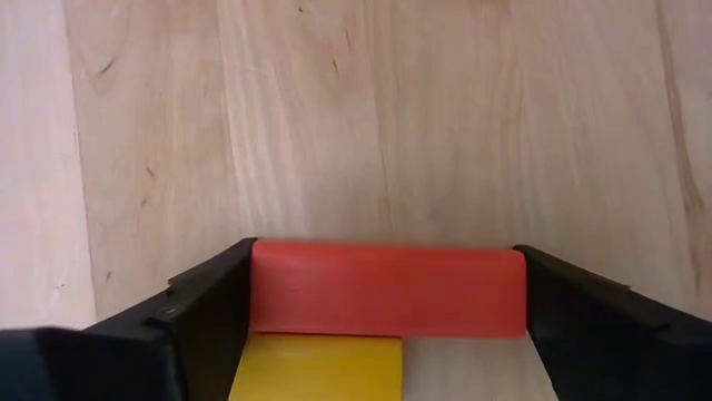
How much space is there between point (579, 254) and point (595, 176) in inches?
0.97

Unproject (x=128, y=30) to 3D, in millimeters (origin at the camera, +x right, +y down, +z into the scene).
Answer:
(-71, -53, 110)

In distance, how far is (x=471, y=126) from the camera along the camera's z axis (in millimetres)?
111

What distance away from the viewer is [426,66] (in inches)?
4.37

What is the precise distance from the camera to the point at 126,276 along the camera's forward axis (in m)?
0.108

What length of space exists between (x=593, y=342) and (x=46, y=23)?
0.172m

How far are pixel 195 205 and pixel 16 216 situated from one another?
0.054 meters

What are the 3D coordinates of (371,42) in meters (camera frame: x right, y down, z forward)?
(0.004, -0.050, 0.111)

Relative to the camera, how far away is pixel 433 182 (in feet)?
0.361

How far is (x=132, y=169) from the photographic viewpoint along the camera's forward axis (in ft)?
0.356

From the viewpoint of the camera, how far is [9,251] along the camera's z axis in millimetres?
107

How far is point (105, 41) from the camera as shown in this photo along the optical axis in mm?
109

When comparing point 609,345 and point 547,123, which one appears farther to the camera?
point 547,123

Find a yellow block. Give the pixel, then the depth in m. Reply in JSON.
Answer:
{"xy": [317, 368], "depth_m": 0.093}

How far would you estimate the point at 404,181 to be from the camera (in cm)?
11.0

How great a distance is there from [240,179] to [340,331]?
0.053 metres

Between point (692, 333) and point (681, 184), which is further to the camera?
point (681, 184)

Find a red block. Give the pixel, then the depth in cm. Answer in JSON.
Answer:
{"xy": [387, 291], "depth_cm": 9.6}
